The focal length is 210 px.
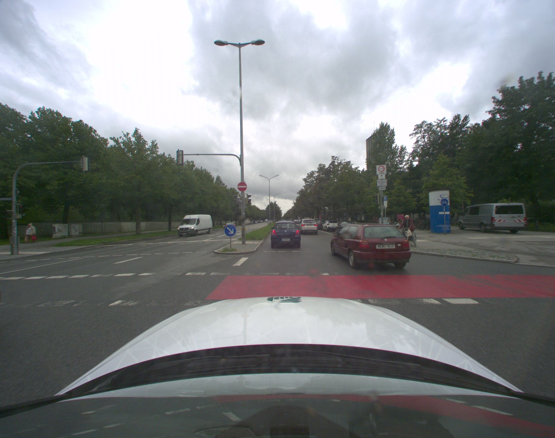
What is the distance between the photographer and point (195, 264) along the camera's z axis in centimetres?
720

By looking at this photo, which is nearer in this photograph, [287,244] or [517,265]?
[517,265]

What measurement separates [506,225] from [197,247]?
21787mm

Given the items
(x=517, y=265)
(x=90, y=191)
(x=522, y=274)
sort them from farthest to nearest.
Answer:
1. (x=90, y=191)
2. (x=517, y=265)
3. (x=522, y=274)

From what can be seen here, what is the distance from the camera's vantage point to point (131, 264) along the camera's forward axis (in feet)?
26.4

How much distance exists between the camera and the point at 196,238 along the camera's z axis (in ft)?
66.4

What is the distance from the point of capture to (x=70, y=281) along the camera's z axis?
219 inches

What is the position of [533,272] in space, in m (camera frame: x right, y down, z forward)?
(6.97, 1.48, 5.74)

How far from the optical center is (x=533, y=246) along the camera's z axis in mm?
10192

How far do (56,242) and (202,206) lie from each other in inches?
922

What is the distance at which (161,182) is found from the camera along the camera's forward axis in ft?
88.0

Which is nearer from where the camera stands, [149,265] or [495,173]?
[149,265]

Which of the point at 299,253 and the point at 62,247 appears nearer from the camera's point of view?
the point at 299,253

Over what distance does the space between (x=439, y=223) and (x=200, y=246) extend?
18750 mm

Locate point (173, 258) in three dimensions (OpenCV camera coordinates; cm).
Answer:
(-461, 170, 889)

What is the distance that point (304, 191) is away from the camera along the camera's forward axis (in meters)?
47.4

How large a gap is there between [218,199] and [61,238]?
28.3 m

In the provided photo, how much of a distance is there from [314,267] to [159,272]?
4.76m

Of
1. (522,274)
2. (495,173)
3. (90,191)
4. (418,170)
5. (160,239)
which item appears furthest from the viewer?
(418,170)

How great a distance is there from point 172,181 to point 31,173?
12.6 metres

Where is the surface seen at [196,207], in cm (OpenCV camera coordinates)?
(-1616, -198, 3971)

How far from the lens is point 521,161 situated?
65.5 feet

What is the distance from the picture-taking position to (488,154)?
2396cm
